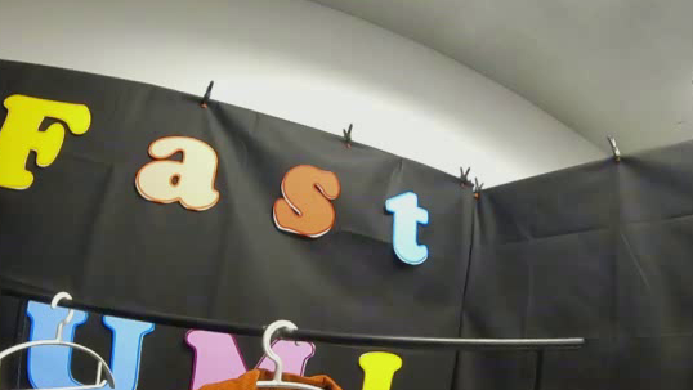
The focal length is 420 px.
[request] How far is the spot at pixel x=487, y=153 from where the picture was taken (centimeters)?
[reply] 222.1 cm
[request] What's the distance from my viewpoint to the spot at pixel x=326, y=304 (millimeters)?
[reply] 1091 mm
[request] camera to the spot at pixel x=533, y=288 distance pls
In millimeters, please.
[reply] 1071 mm
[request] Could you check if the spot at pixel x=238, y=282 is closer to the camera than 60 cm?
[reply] No
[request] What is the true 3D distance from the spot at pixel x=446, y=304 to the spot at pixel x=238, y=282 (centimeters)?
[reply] 67.7 cm
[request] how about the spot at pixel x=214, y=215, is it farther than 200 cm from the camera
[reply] No
